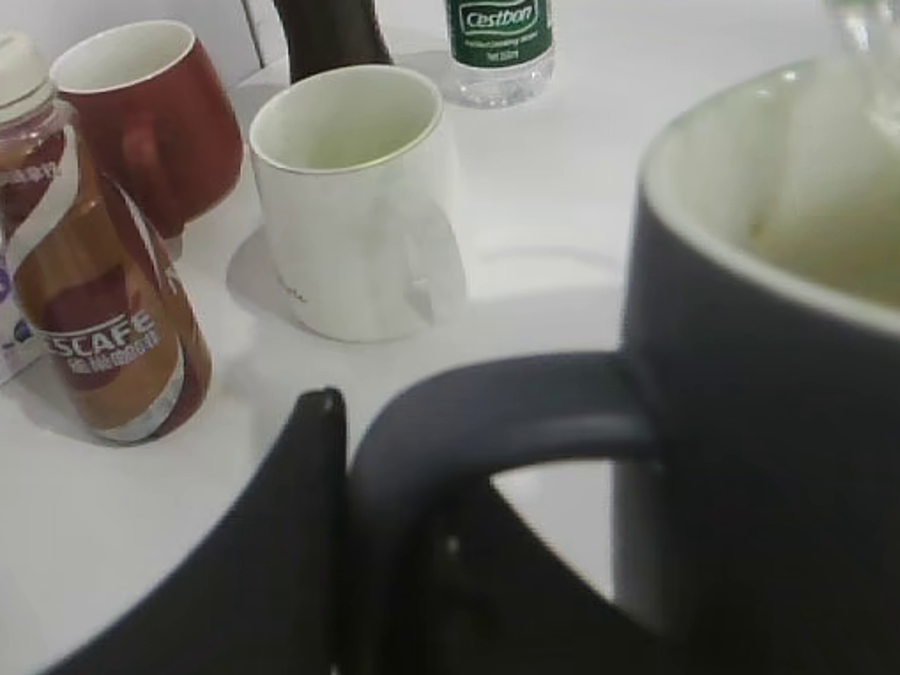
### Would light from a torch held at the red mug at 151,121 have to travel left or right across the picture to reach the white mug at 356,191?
Right.

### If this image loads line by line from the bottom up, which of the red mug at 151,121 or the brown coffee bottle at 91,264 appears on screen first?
The brown coffee bottle.

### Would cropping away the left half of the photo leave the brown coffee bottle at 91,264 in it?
No.

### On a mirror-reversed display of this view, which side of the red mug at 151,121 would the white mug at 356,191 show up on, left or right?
Left.

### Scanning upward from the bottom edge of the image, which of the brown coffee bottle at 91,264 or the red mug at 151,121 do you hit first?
The brown coffee bottle.

